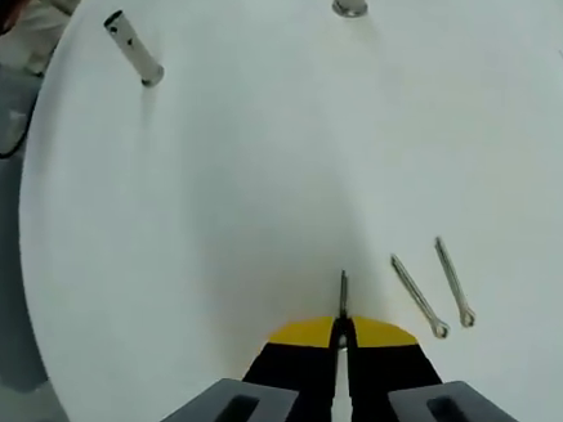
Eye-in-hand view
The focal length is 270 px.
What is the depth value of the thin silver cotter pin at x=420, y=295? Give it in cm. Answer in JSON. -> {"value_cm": 11.7}
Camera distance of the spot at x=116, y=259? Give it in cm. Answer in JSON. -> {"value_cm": 14.1}
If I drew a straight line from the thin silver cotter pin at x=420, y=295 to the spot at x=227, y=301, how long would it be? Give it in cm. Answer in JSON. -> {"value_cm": 9.5}
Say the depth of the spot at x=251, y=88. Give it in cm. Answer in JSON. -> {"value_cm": 15.2}
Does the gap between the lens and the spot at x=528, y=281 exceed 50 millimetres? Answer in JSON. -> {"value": true}
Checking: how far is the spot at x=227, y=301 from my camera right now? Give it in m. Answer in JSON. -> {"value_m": 0.129}
